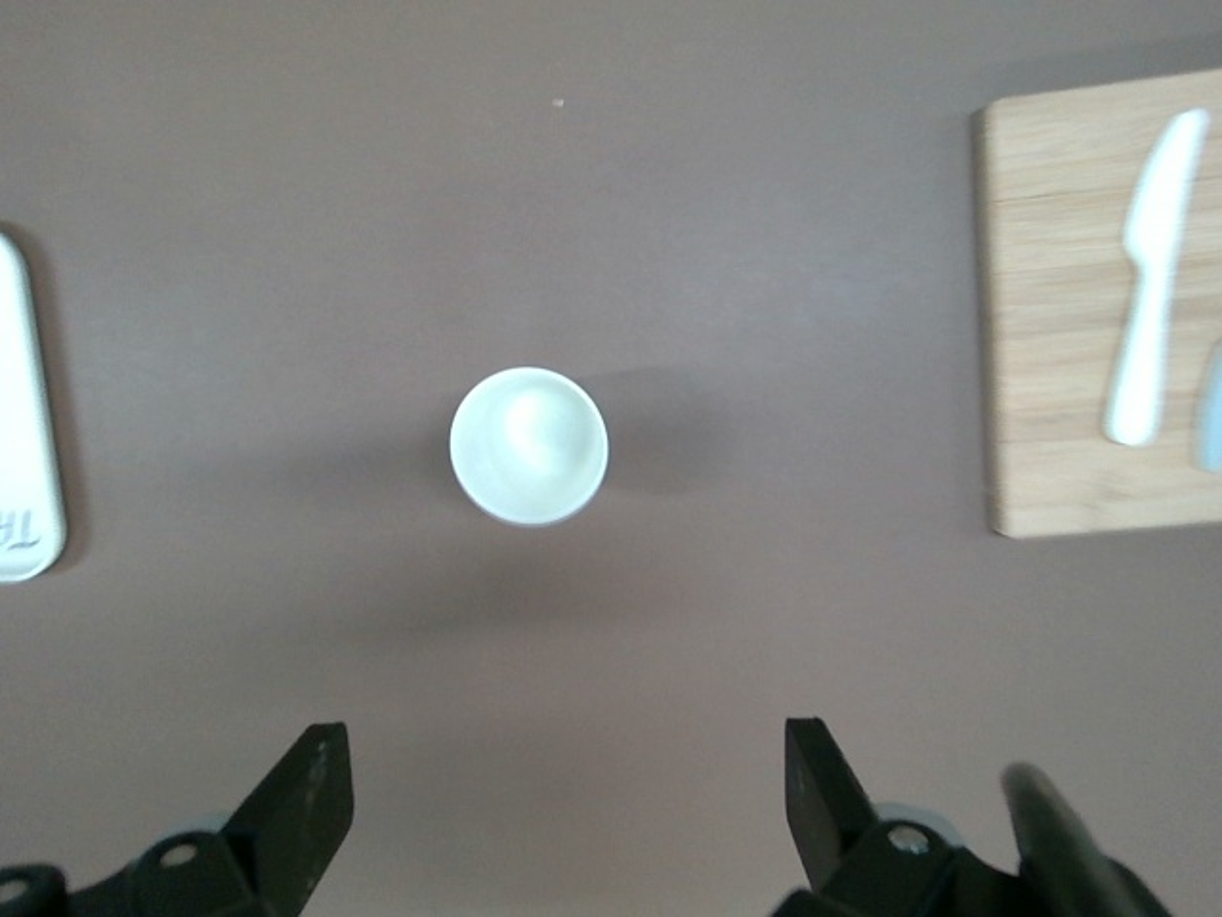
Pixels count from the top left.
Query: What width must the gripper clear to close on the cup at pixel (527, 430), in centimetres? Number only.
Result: 8.5
